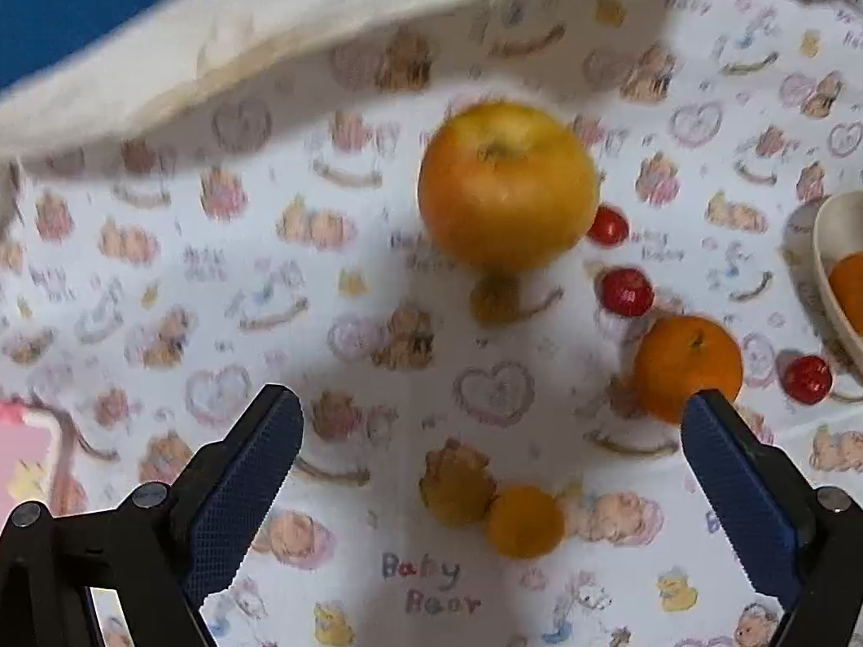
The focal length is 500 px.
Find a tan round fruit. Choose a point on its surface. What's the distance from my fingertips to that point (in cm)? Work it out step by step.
Where the fingertips would meet: pixel (485, 382), depth: about 13.1 cm
Tan round fruit: pixel (505, 181), depth: about 20.8 cm
Forward = object depth - fingertip depth = 20.8 - 13.1 = 7.7 cm
Right of the fingertips: about 0.8 cm
Down from the fingertips: about -6.4 cm
Distance = sqrt(forward^2 + right^2 + down^2) = sqrt(7.7^2 + 0.8^2 + (-6.4)^2) = 10.0 cm
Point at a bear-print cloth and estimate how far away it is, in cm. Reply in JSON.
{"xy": [221, 254], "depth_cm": 26.8}
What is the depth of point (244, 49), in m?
0.159
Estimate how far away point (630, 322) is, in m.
0.245
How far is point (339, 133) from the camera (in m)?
0.263
